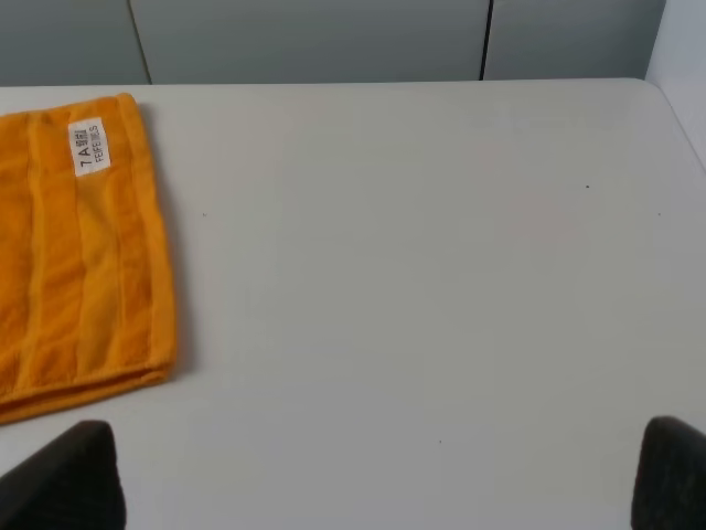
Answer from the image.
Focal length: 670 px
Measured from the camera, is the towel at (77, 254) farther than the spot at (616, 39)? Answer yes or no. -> no
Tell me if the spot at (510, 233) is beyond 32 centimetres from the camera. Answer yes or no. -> yes
